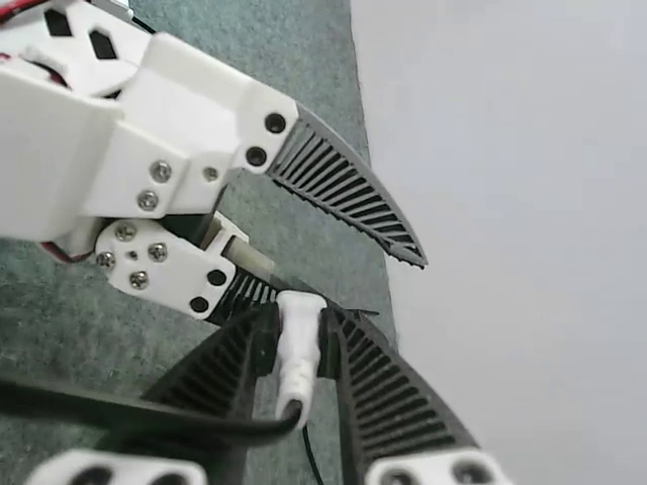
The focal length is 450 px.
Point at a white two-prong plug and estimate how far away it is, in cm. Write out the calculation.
Location: (295, 363)
Edge pixels: (277, 360), (320, 360)
Apparent size = 320 - 277 = 43 px
True size: about 1.1 cm
Depth = focal length * true size / apparent size = 450 * 1.1 / 43 = 11.5 cm
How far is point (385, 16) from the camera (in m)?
0.648
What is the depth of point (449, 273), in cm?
54.5
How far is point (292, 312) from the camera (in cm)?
13.2
